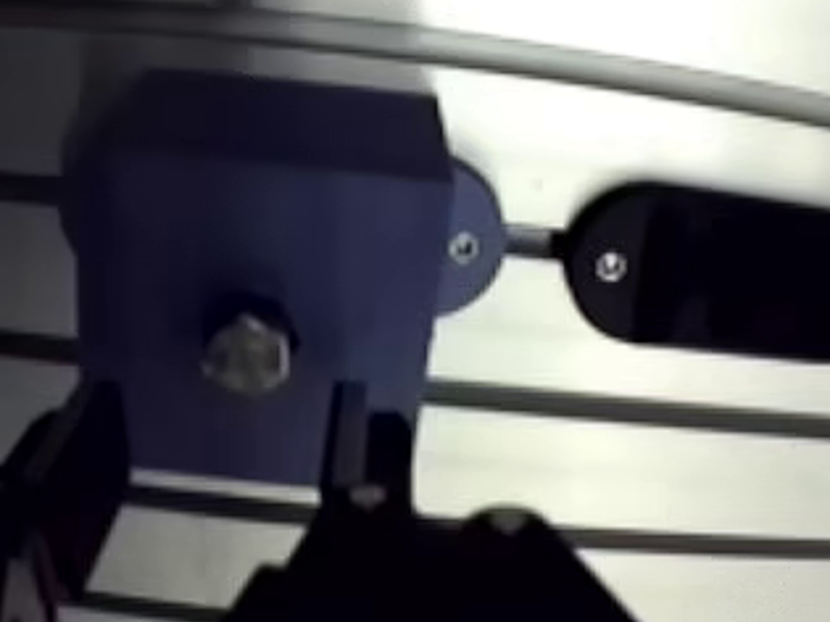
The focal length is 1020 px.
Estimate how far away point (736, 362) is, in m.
0.292
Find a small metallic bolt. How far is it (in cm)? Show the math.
Location: (246, 362)
Opposite edges: (211, 337), (289, 375)
Apparent size = sqrt((289 - 211)^2 + (375 - 337)^2) = 87 px
True size ≈ 1.7 cm
Distance from the camera = focal length * true size / apparent size = 1020 * 1.7 / 87 = 19.9 cm
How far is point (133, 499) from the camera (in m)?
0.313
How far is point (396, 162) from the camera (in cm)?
20.0
